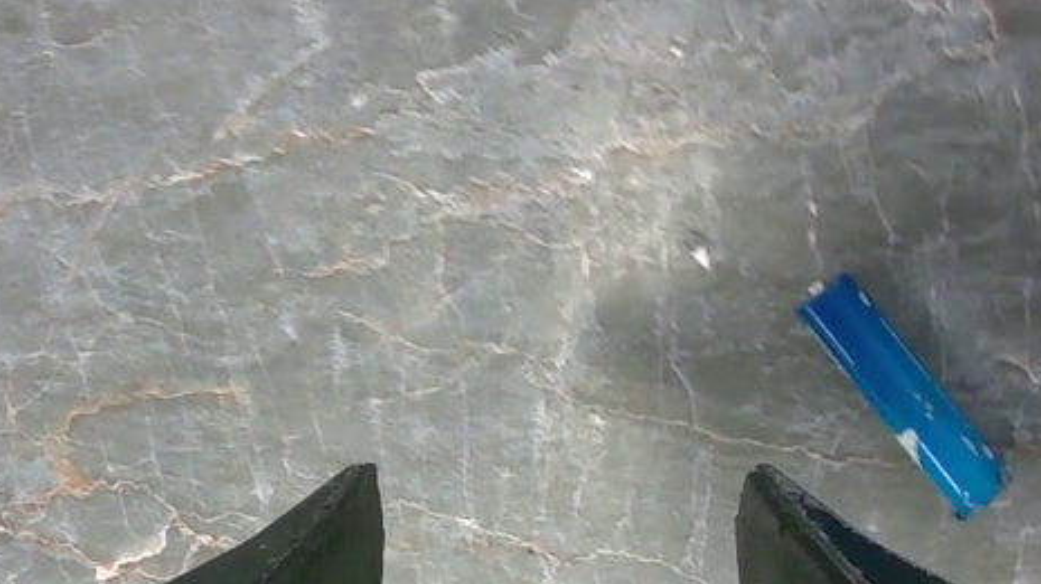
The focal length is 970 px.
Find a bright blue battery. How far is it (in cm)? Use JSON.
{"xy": [934, 432], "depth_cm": 15.1}
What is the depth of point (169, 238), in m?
0.213
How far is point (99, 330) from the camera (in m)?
0.230
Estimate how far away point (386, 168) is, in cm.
18.6
